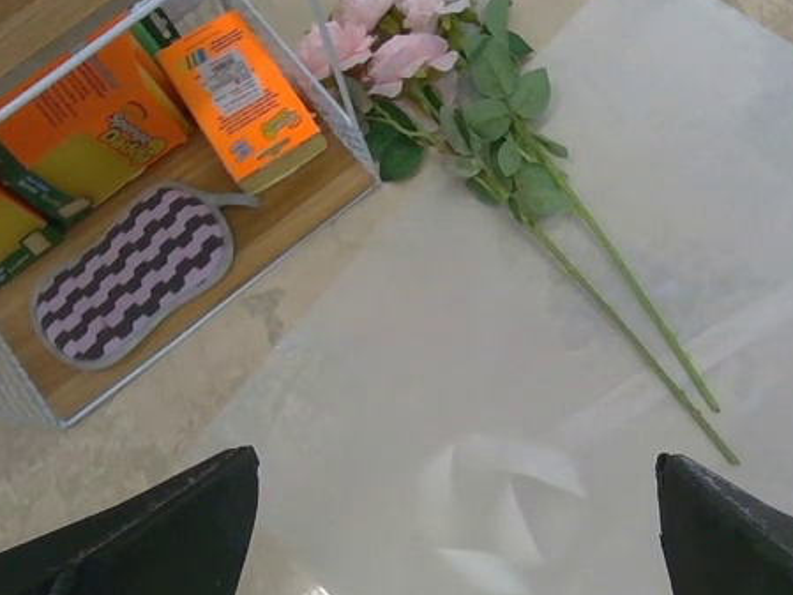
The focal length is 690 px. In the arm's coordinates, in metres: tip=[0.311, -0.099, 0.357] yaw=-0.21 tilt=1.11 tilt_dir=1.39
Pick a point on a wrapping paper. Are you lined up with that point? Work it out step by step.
Wrapping paper: at (458, 433)
Going straight down, the gripper lands at: (501, 518)
Offset right in the picture ≈ -0.031 m
Offset up in the picture ≈ 0.060 m
Picture right, in the arm's axes = (cos(yaw), sin(yaw)) = (cos(-0.21), sin(-0.21)) = (0.978, -0.208)
Picture up, in the arm's axes = (-sin(yaw), cos(yaw)) = (0.208, 0.978)
Move = offset right × picture right + offset up × picture up = -0.031 × (0.978, -0.208) + 0.060 × (0.208, 0.978) = (-0.018, 0.065) m
New position = tip + move = (0.311, -0.099) + (-0.018, 0.065) = (0.293, -0.034) m
Distance to move = √((-0.018)² + 0.065²) = 0.067 m
Lined up (within 0.02 m)? 0.067 ≥ 0.02, so no
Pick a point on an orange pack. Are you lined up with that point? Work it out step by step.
Orange pack: at (262, 133)
Going straight down, the gripper lands at: (501, 518)
Offset right in the picture ≈ -0.167 m
Offset up in the picture ≈ 0.265 m
Picture right, in the arm's axes = (cos(yaw), sin(yaw)) = (cos(-0.21), sin(-0.21)) = (0.978, -0.208)
Picture up, in the arm's axes = (-sin(yaw), cos(yaw)) = (0.208, 0.978)
Move = offset right × picture right + offset up × picture up = -0.167 × (0.978, -0.208) + 0.265 × (0.208, 0.978) = (-0.108, 0.294) m
New position = tip + move = (0.311, -0.099) + (-0.108, 0.294) = (0.203, 0.195) m
Distance to move = √((-0.108)² + 0.294²) = 0.313 m
Lined up (within 0.02 m)? 0.313 ≥ 0.02, so no
